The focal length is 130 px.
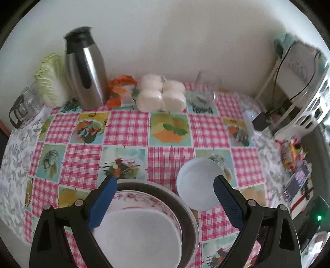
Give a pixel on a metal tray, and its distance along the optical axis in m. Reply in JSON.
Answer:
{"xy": [189, 216], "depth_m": 0.197}

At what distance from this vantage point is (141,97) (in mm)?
330

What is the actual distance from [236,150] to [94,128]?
1.433ft

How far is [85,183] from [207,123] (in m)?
0.392

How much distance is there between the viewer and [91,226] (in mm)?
57

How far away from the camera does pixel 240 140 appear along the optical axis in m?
0.368

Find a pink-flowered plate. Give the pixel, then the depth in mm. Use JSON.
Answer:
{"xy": [156, 203], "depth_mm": 211}

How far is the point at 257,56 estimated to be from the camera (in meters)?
0.357

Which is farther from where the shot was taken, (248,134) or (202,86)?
(248,134)

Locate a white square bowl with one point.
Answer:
[140, 235]

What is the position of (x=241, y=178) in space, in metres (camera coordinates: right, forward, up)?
(0.222, 0.305, -0.105)

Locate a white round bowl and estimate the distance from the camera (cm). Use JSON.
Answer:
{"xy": [198, 186], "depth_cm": 26.2}

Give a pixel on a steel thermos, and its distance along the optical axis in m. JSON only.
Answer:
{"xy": [84, 70], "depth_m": 0.216}

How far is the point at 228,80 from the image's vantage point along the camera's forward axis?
495 mm

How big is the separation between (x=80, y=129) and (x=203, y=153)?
0.369 meters

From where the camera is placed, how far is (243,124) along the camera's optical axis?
1.351 ft

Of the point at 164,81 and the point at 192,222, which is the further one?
the point at 164,81

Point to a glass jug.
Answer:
(22,107)

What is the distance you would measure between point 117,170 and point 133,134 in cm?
10.4

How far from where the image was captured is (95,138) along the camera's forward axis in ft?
1.047

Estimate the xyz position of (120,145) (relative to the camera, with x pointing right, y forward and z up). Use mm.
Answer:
(-114, 317, -10)

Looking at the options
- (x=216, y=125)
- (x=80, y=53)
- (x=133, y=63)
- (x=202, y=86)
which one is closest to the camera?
(x=80, y=53)

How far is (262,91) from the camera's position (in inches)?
19.16
